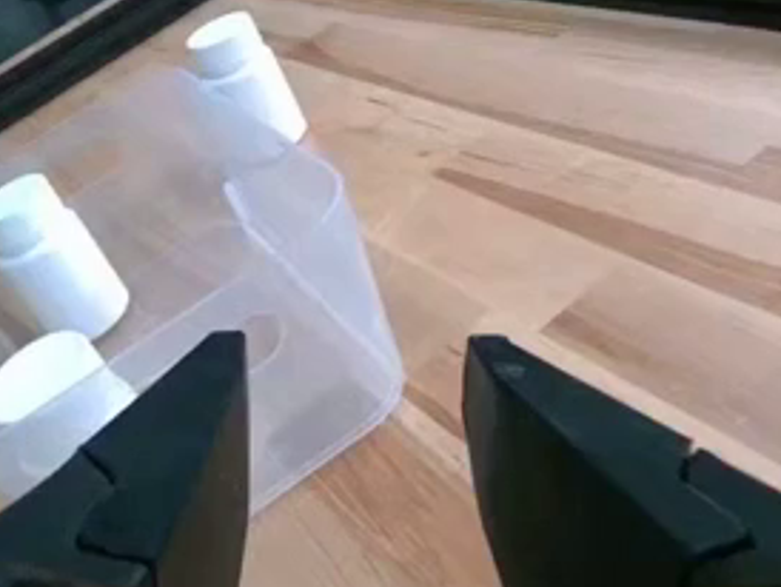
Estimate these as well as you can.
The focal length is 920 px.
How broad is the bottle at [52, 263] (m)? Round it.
0.04 meters.
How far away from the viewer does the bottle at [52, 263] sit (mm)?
375 millimeters.
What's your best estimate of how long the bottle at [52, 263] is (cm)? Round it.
8 centimeters.
